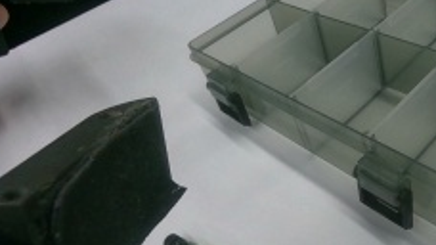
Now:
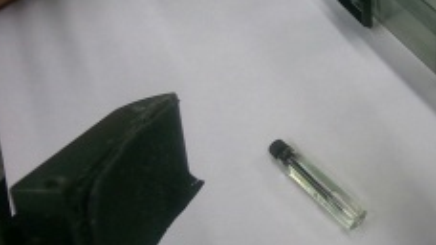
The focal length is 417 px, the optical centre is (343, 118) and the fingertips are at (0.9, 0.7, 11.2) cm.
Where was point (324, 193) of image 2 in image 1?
out of view
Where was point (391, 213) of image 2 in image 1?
out of view
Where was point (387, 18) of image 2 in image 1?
[264, 115]
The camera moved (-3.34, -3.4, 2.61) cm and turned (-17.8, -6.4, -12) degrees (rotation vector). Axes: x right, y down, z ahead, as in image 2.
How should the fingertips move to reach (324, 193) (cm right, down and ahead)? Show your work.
In image 1: out of view, so can't triangulate
Depth by eye ≈ 17.0 cm
Right of the camera = (x - centre x) · depth / focal length = (324 - 343) · 17.0 / 417 = -0.8 cm
Down from the camera = (y - centre y) · depth / focal length = (193 - 118) · 17.0 / 417 = 3.1 cm
Offset = (right, down, depth) - fingertips = (-0.8, 3.1, 17.0) - (0.9, 0.7, 11.2) = (-1.7, 2.4, 5.8) cm
Between the fingers? no
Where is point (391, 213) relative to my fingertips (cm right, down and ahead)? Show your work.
In image 1: out of view, so can't triangulate
Depth by eye ≈ 16.6 cm
Right of the camera = (x - centre x) · depth / focal length = (391 - 343) · 16.6 / 417 = 1.9 cm
Down from the camera = (y - centre y) · depth / focal length = (213 - 118) · 16.6 / 417 = 3.8 cm
Offset = (right, down, depth) - fingertips = (1.9, 3.8, 16.6) - (0.9, 0.7, 11.2) = (1.0, 3.1, 5.4) cm
Between the fingers? no
